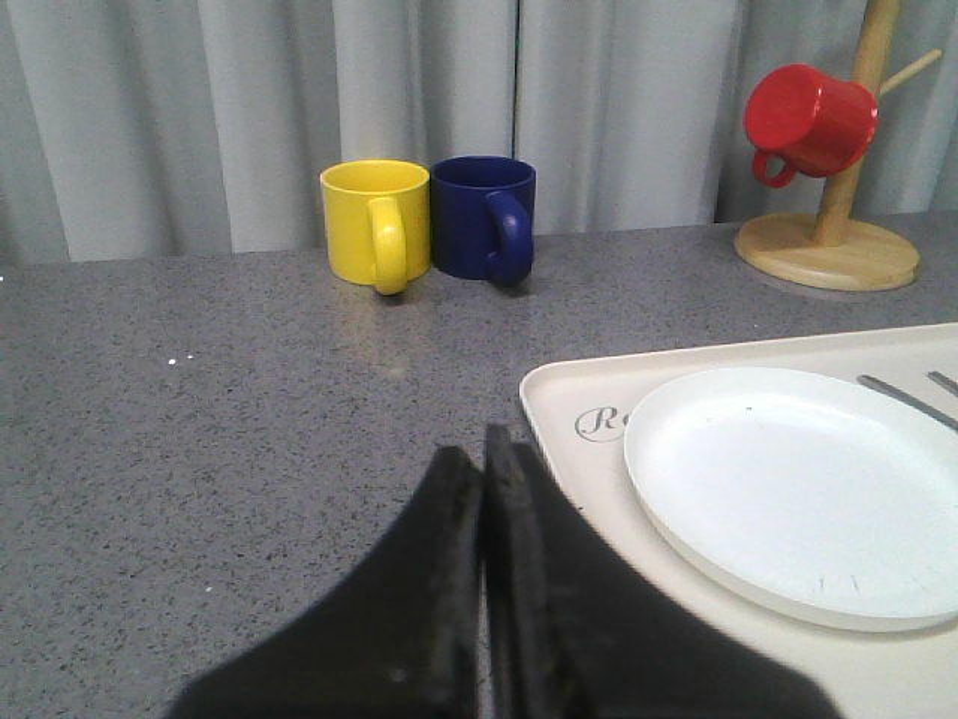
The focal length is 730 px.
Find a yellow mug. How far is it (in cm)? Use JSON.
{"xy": [374, 198], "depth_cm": 56.3}
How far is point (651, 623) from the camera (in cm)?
6.9
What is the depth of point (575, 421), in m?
0.44
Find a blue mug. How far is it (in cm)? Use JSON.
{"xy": [481, 195], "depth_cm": 57.2}
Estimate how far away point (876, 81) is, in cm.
56.9
